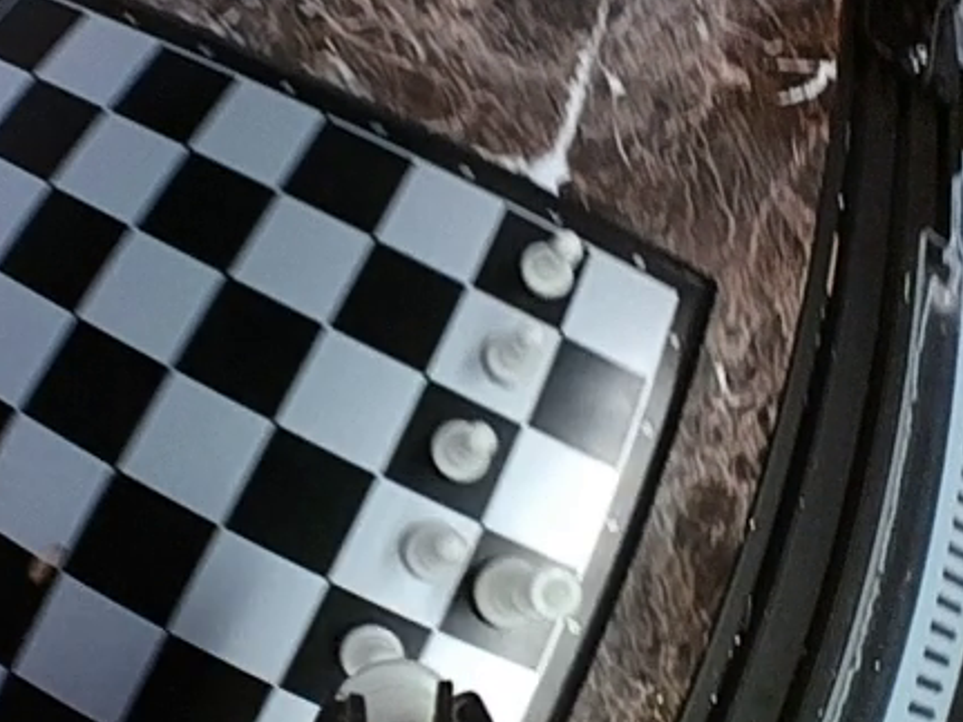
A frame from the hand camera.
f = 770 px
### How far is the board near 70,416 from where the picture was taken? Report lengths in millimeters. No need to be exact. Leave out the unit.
195

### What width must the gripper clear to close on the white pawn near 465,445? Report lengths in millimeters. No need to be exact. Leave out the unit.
18

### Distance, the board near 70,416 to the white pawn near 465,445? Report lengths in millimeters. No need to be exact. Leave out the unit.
108

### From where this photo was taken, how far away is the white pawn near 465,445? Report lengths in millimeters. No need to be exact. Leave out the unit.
207

